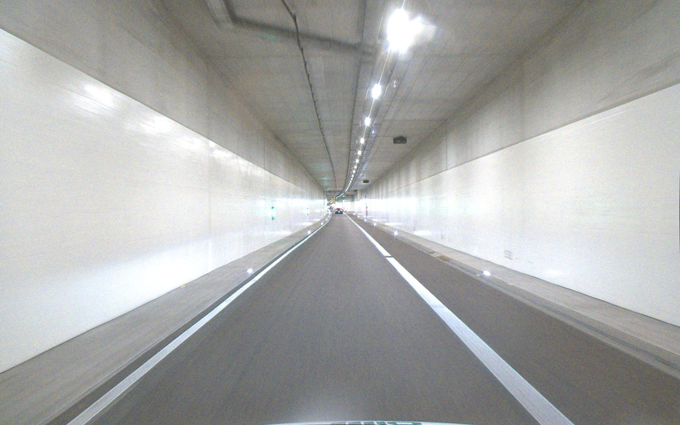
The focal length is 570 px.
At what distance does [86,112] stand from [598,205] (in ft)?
26.6

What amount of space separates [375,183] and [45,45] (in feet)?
225

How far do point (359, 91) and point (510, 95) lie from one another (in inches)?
178

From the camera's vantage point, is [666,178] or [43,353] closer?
[43,353]

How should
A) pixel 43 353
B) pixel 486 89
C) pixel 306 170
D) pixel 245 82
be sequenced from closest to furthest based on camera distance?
pixel 43 353 → pixel 245 82 → pixel 486 89 → pixel 306 170

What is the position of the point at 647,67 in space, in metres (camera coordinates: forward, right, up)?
(8.14, 4.30, 1.93)

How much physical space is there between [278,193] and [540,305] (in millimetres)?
19769

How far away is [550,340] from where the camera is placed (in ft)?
22.8

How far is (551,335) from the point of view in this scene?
721 cm

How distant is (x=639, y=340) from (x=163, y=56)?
8.49 metres

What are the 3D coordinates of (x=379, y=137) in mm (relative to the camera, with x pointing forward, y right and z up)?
(28629, 1672, 3414)

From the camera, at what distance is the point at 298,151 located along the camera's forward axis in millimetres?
34754

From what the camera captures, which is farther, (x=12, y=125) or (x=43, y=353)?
(x=43, y=353)

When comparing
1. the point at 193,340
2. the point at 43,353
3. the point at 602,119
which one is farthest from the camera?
the point at 602,119

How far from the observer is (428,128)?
25.9m

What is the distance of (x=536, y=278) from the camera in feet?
41.6

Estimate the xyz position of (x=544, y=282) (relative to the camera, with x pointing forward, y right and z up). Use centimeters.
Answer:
(1214, 423, -148)

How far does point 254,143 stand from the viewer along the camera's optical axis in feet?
67.5

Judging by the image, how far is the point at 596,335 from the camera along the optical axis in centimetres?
721

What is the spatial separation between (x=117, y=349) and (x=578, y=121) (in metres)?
8.59

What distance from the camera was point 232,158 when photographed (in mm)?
16410

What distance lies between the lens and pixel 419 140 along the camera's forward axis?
3019cm

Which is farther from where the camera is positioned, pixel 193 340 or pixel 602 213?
pixel 602 213
